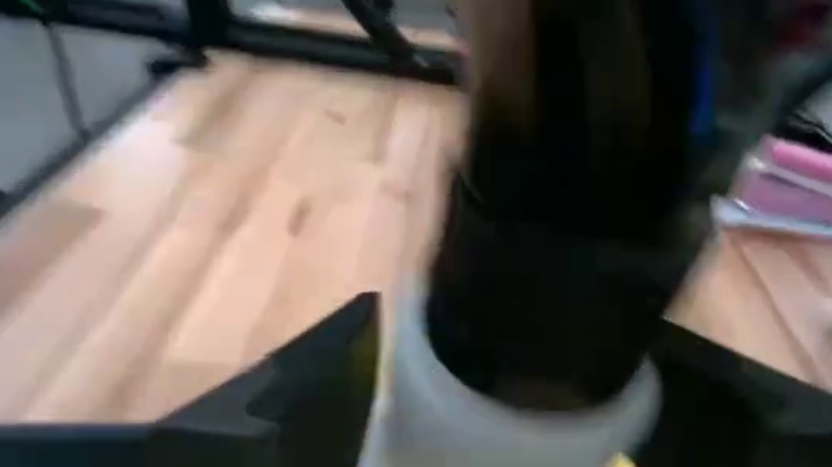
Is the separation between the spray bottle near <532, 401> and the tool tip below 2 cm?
No.
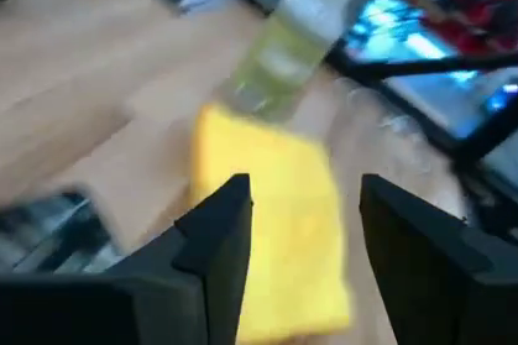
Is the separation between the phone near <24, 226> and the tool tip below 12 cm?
No.
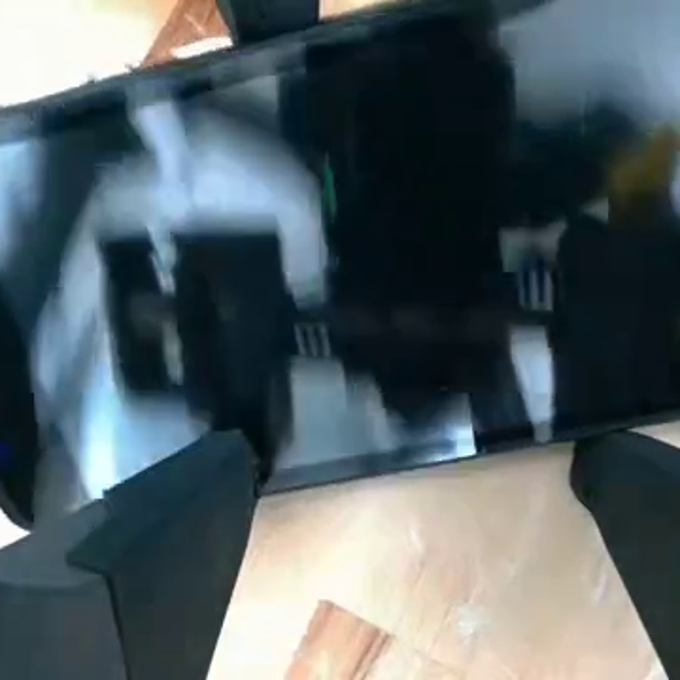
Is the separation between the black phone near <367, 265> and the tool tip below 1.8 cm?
No.
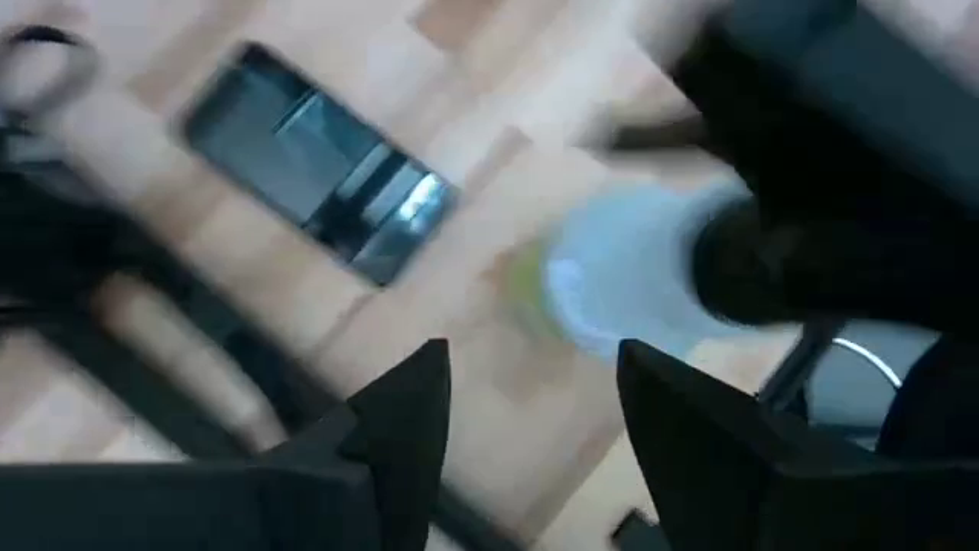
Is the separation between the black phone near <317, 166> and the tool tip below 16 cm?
No.
